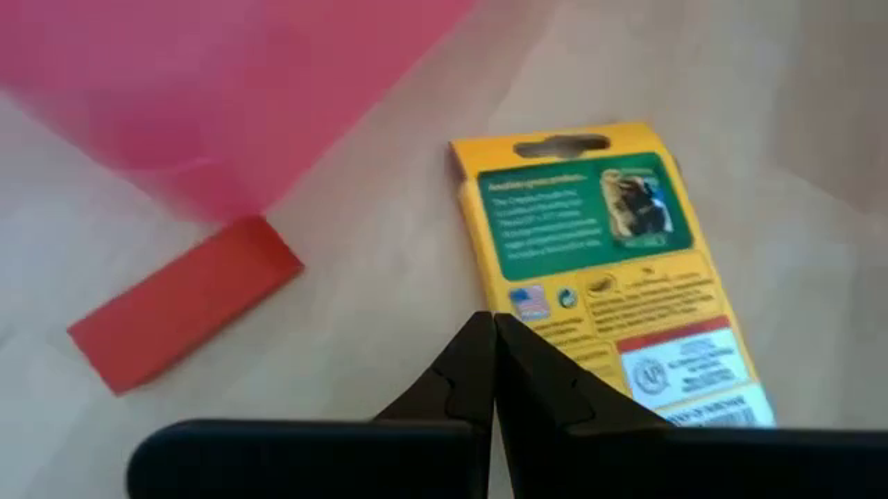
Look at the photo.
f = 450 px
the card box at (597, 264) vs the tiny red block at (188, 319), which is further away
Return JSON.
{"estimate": "card box"}
